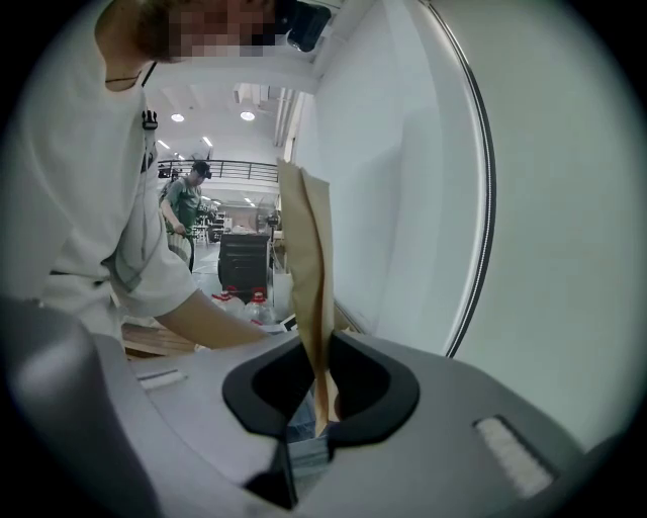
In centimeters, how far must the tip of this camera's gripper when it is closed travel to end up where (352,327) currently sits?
35.4

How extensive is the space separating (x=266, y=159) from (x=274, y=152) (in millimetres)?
508

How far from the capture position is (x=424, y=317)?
230mm

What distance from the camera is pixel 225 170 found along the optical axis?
554.5 cm

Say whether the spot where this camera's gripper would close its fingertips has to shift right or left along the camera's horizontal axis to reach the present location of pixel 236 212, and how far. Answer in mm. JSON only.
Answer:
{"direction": "left", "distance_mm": 4197}

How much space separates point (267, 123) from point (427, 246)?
8.286 meters

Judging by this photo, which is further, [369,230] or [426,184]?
[369,230]

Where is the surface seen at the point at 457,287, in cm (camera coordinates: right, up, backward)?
(23.0, -6.0, -21.8)

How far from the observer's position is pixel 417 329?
23.8 centimetres

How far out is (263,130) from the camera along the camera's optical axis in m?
5.446

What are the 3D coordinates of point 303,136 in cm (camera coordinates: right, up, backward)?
(-28.8, 145.2, -159.4)

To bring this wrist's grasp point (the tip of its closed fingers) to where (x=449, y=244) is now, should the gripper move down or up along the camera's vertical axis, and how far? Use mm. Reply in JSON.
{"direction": "up", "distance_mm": 68}

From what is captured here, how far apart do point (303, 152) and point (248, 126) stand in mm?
6670

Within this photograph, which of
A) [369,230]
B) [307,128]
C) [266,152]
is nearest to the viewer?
[369,230]

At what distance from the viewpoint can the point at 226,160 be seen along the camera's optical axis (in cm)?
542.6

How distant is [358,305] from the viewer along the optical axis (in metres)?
0.460

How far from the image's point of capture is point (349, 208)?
54.2 centimetres

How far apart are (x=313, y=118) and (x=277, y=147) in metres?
6.454

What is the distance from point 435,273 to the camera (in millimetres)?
216

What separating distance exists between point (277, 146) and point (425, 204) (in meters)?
7.959

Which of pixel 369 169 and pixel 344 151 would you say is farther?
pixel 344 151

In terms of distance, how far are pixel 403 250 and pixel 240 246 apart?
4.914ft

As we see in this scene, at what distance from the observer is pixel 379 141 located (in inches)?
15.03

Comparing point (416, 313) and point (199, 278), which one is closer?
point (416, 313)

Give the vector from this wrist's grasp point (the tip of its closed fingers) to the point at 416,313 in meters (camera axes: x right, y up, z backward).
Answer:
(0.167, -0.054, -0.135)

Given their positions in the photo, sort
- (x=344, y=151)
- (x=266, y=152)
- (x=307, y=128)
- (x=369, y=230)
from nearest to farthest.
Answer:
(x=369, y=230) → (x=344, y=151) → (x=307, y=128) → (x=266, y=152)

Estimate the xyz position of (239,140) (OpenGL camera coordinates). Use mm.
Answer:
(-3920, 5064, -5287)
